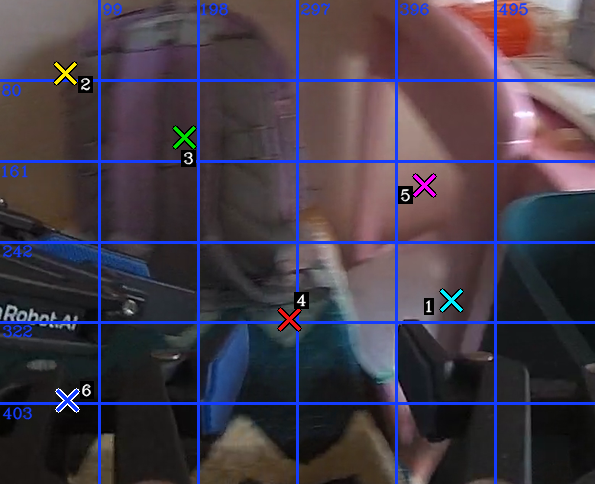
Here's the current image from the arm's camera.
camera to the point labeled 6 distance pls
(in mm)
85 millimetres.
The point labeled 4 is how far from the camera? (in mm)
800 millimetres.
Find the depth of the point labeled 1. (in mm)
565 millimetres.
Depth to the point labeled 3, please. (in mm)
781 millimetres.
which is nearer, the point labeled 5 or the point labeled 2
The point labeled 2.
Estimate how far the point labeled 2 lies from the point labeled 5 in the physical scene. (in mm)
676 millimetres.
